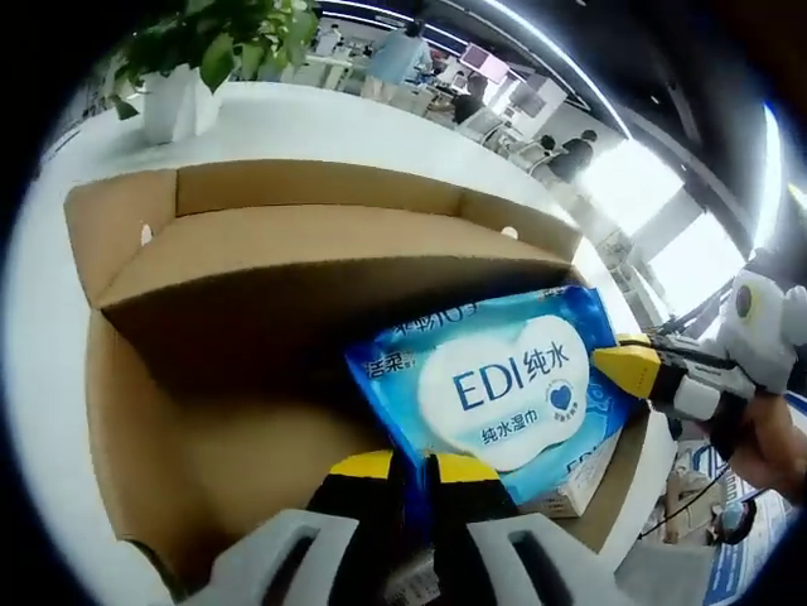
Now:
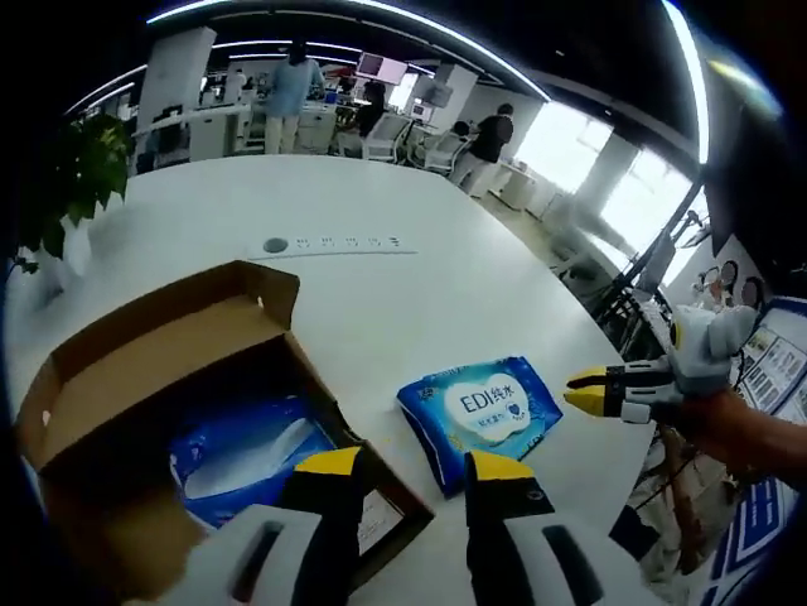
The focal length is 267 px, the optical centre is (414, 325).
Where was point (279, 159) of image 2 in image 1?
[415, 117]
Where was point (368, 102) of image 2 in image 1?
[467, 92]
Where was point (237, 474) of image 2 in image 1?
hidden
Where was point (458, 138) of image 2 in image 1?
[543, 150]
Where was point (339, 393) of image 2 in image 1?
hidden
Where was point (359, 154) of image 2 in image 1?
hidden
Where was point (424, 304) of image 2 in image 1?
hidden
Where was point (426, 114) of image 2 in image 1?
[515, 118]
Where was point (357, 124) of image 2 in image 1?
[452, 109]
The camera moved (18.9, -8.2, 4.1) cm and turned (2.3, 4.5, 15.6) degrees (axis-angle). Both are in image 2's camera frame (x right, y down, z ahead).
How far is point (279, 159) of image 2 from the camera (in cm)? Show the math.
In image 1: (415, 117)
Lens distortion: too large to triangulate
Estimated depth ≈ 60.0 cm
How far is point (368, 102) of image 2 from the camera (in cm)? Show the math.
In image 1: (467, 92)
Lens distortion: too large to triangulate
Estimated depth ≈ 182.2 cm
